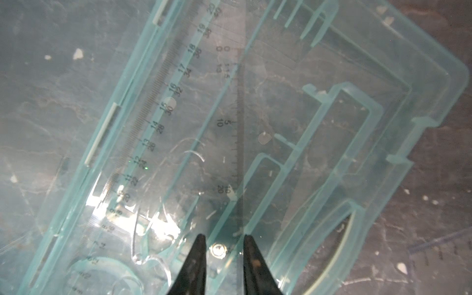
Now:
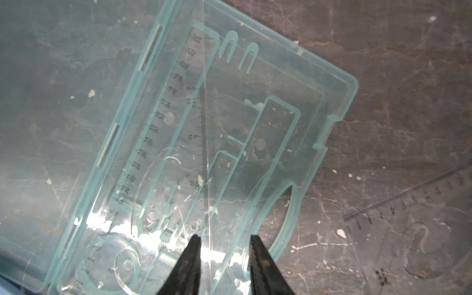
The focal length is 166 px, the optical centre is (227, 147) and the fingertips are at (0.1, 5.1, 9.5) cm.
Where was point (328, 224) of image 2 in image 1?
[387, 256]
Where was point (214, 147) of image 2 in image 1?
[253, 148]
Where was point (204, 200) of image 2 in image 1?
[233, 218]
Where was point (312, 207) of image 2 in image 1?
[371, 235]
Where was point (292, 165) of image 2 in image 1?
[355, 180]
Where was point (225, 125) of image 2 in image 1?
[271, 119]
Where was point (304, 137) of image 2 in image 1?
[377, 144]
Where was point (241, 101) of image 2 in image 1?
[298, 86]
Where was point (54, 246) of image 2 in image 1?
[23, 267]
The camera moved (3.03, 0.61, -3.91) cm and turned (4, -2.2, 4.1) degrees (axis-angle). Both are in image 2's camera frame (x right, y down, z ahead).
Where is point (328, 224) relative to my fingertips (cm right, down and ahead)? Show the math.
In image 1: (387, 256)
Lens distortion: small
With the camera's turn undone = (387, 256) rotated by (-4, 2.2, -4.1) degrees = (417, 265)
Shift in x = 417 - 328 = 89 px
Pixels from centre = 417 - 227 = 190 px
Depth = (focal length × move right - pixels from centre × move ahead) / shift = (166 × 3.03 - 190 × (-3.91)) / 89 = (502.98 - (-742.9)) / 89 = 1245.88 / 89 = 14.0 cm
Right of the camera ≈ 8.6 cm
Down from the camera ≈ 6.1 cm
Offset = (right, down, depth) - fingertips = (8.6, 6.1, 14.0) - (0.1, 5.1, 9.5) = (8.5, 1.0, 4.5) cm
Would the fingertips close on that exact spot? no
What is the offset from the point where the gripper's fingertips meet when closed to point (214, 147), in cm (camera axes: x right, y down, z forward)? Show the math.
In image 1: (253, 148)
Lens distortion: small
With the camera's turn undone = (253, 148) rotated by (-4, 2.2, -4.1) degrees = (260, 158)
Shift in x = 260 - 214 = 46 px
Pixels from centre = 260 - 227 = 33 px
Depth = (focal length × move right - pixels from centre × move ahead) / shift = (166 × 3.03 - 33 × (-3.91)) / 46 = (502.98 - (-129.03)) / 46 = 632.01 / 46 = 13.7 cm
Right of the camera = (x - centre x) × depth / focal length = (214 - 227) × 13.7 / 166 = -1.1 cm
Down from the camera = (y - centre y) × depth / focal length = (147 - 147) × 13.7 / 166 = 0.0 cm
Offset = (right, down, depth) - fingertips = (-1.1, 0.0, 13.7) - (0.1, 5.1, 9.5) = (-1.2, -5.1, 4.2) cm
Would the fingertips close on that exact spot? no
